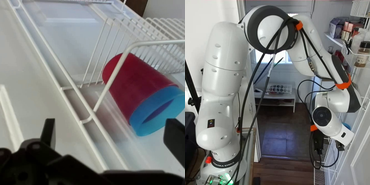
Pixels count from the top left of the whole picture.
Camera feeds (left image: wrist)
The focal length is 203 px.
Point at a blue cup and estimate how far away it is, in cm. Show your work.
Pixel: (150, 106)
Endpoints: (133, 128), (182, 91)
Size in the image = √((182 − 133)² + (128 − 91)²) = 61 px
Physical size ≈ 6.9 cm
Distance from the camera = focal length × physical size ÷ size in the image = 203 × 6.9 ÷ 61 = 23.0 cm
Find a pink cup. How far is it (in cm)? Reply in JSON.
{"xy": [134, 78], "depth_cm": 24.1}
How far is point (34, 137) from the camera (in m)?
0.24
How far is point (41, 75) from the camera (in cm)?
31.6
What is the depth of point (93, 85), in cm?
33.1
